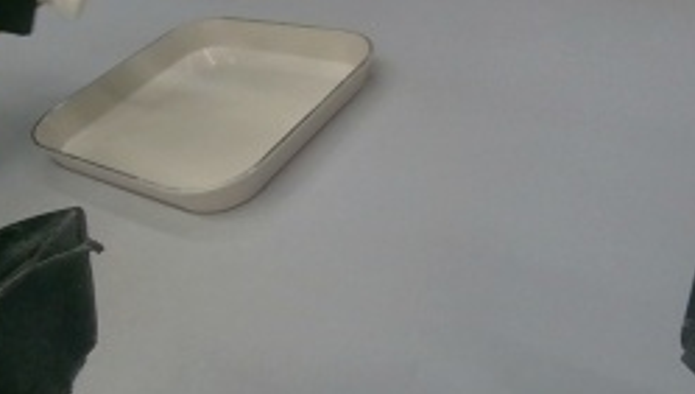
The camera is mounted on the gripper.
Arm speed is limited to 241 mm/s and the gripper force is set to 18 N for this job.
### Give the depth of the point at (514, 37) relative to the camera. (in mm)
about 347 mm

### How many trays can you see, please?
Just one tray.

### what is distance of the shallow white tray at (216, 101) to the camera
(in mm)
about 344 mm

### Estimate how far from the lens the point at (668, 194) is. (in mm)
about 234 mm

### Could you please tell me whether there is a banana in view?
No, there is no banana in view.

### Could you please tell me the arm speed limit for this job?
241 mm/s

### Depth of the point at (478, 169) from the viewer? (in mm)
about 263 mm

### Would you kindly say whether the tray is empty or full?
The tray is empty.

